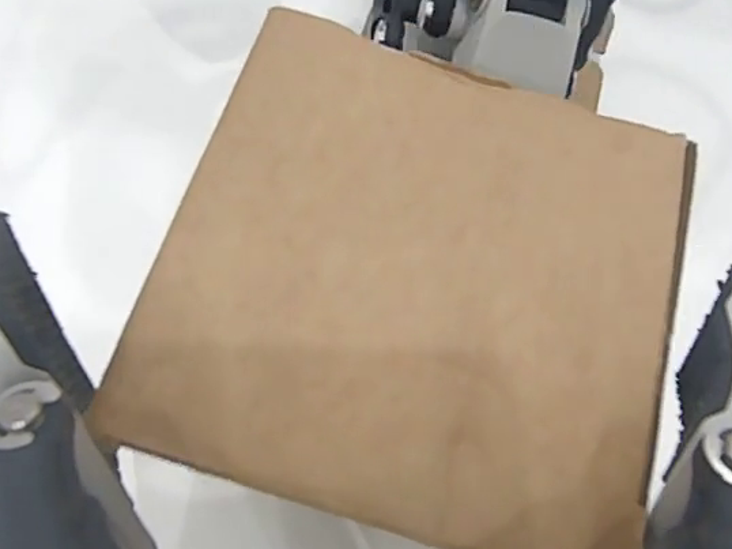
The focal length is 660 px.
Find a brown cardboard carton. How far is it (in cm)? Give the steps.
Location: (403, 312)
Edges: (176, 217), (663, 376)
Span in pixels = sqrt((663 - 176)^2 + (376 - 217)^2) = 512 px
Real span ≈ 8.4 cm
Depth = focal length * real span / span in pixels = 660 * 8.4 / 512 = 10.8 cm
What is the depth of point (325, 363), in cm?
10.0
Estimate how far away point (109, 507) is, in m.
0.073
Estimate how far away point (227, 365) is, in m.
0.099
